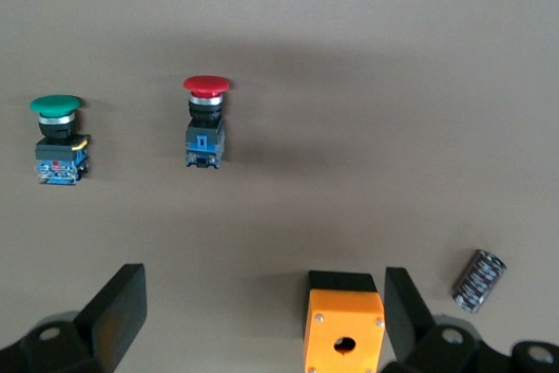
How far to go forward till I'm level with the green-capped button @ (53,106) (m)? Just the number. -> 0.196
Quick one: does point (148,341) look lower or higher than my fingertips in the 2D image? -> lower
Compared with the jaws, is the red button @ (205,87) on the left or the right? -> left
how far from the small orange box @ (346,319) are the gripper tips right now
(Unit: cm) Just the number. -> 26.2
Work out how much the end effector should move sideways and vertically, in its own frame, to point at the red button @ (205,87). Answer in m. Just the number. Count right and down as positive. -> [-0.064, -0.073]
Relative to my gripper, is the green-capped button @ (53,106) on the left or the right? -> left
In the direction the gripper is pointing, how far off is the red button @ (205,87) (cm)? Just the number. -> 18.9
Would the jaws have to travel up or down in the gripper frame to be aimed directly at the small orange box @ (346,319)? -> down
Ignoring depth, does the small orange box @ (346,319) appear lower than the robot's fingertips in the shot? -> yes
